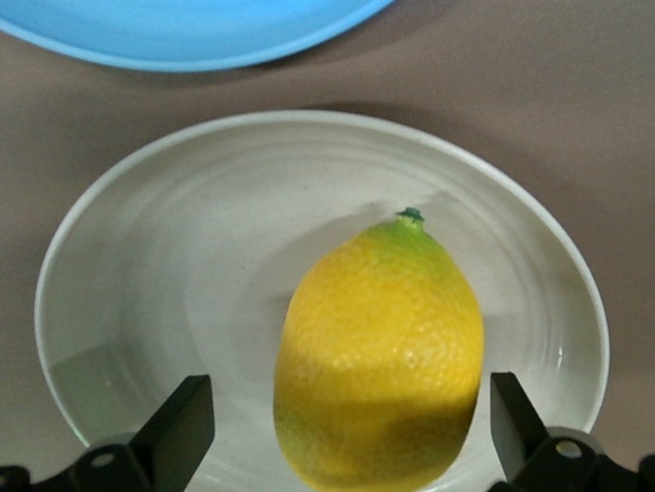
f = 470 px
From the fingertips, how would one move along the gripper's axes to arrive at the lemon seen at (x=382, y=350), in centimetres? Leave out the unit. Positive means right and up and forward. [1.0, 2.6, -3.5]
